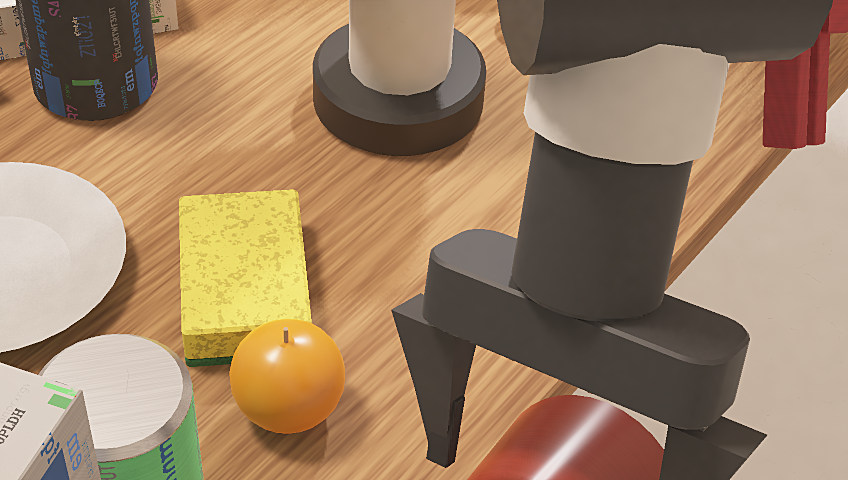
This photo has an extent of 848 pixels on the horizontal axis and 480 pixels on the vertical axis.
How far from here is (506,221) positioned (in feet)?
2.94

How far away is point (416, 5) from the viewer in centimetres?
87.4

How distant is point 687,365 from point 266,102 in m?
0.53

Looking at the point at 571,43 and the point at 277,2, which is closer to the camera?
the point at 571,43

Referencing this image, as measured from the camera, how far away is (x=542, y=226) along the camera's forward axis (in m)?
0.51

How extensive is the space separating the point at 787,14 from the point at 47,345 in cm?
50.0

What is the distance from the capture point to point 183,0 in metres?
1.04

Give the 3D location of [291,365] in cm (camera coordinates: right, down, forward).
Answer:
(-6.9, 6.5, 73.9)

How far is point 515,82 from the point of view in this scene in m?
0.99

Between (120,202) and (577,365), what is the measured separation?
44.9cm

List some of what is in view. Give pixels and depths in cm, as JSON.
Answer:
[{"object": "sponge", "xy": [238, 269], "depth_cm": 81.6}]

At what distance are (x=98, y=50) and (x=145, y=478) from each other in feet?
1.14

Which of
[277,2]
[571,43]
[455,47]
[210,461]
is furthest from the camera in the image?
[277,2]

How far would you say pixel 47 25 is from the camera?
2.905ft

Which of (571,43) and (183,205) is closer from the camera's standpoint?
(571,43)

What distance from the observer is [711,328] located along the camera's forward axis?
524 millimetres

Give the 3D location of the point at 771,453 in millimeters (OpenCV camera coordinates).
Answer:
(425, 261, 1746)

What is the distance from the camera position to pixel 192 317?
79.0 centimetres
